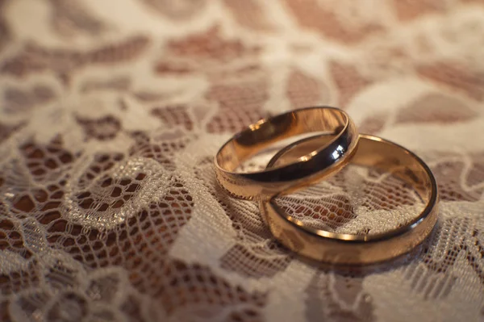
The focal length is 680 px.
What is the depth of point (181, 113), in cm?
11.0
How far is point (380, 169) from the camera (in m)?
0.101
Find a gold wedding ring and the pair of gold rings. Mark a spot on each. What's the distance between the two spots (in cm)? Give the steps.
Gold wedding ring: at (355, 241), depth ≈ 8.1 cm
Pair of gold rings: at (319, 168), depth ≈ 8.4 cm
Gap in the image plane ≈ 0.9 cm
Depth gap = 8.4 - 8.1 = 0.3 cm
Total distance = √(gap in the image plane² + depth gap²) = √(0.9² + 0.3²) = 0.9 cm
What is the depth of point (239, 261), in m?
0.082
